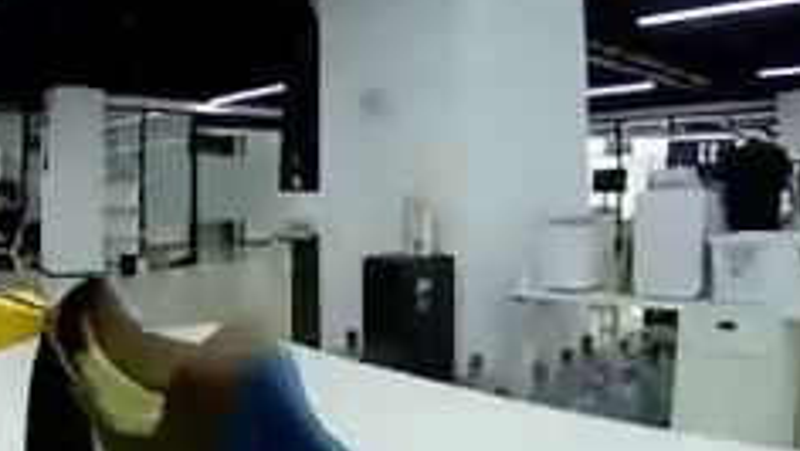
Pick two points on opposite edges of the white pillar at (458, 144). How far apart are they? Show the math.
True size ≈ 135.0 cm
Edge pixels: (320, 144), (584, 144)
Size in pixels = 584 - 320 = 264 px
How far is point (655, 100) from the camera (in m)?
5.625
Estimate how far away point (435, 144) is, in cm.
315.3
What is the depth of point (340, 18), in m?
3.675
